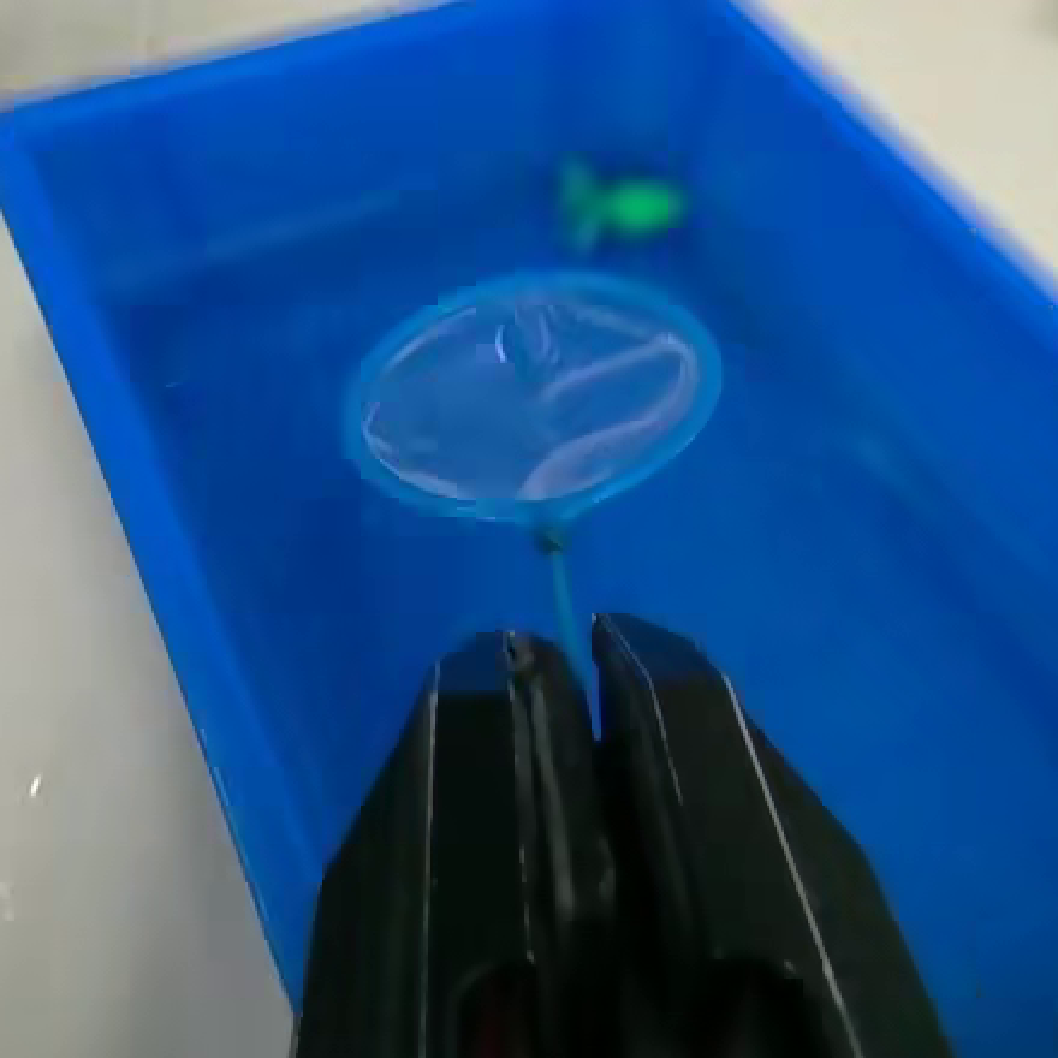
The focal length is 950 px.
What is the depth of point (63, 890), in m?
0.213
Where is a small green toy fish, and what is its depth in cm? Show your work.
Position in the image: (602, 207)
Endpoints: (563, 210), (676, 187)
Apparent size = √((676 - 563)² + (210 - 187)²) = 115 px
True size ≈ 3.5 cm
Depth = focal length × true size / apparent size = 950 × 3.5 / 115 = 28.9 cm
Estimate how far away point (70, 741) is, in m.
0.230
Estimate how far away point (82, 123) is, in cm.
22.6
